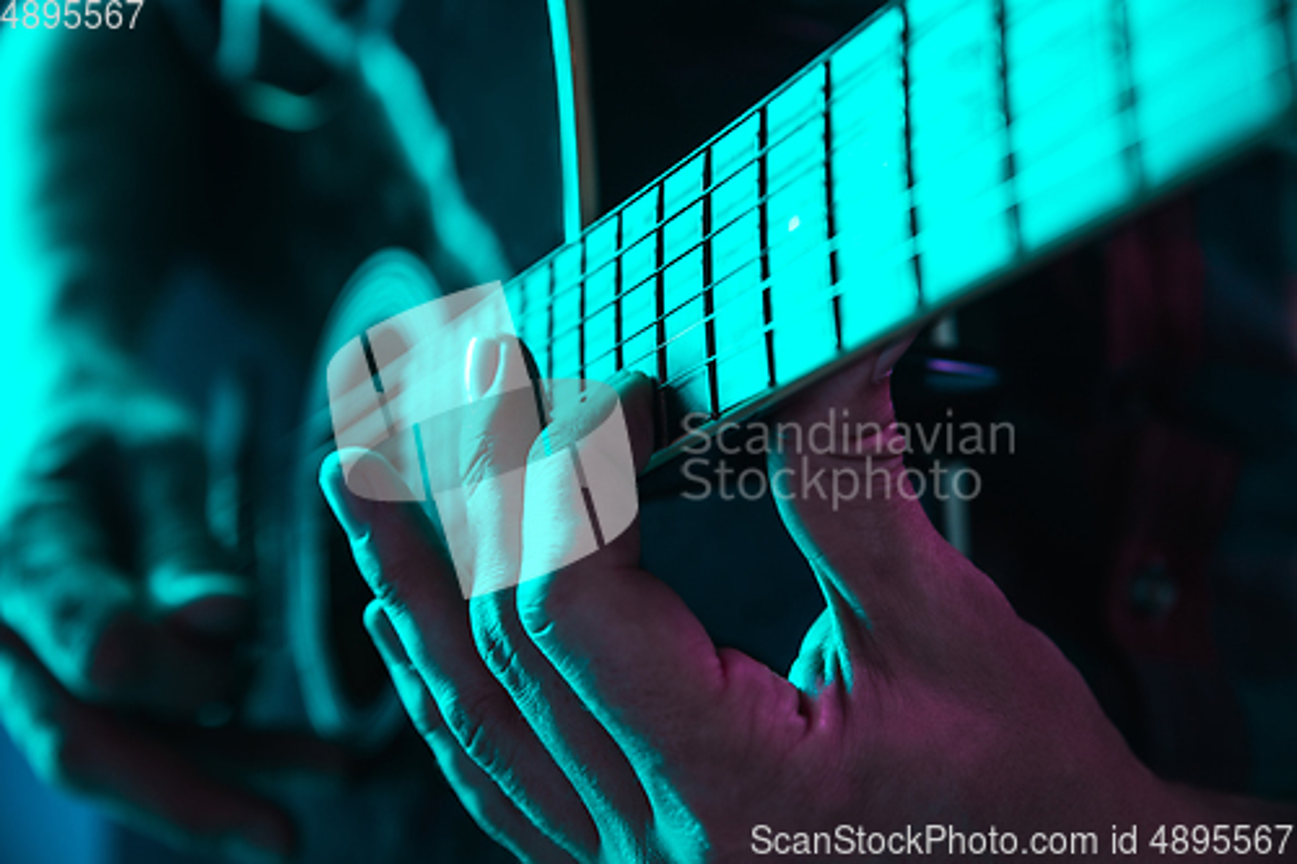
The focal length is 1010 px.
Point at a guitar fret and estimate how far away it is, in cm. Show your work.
Pixel: (766, 242)
Edge pixels: (763, 105), (769, 385)
Size in pixels = sqrt((769 - 763)**2 + (385 - 105)**2) = 280 px
Actual size ~ 4.9 cm
Distance from the camera = focal length * actual size / size in pixels = 1010 * 4.9 / 280 = 17.7 cm
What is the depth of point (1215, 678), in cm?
17.9
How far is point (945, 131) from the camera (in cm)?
14.4
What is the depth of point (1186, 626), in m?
0.182
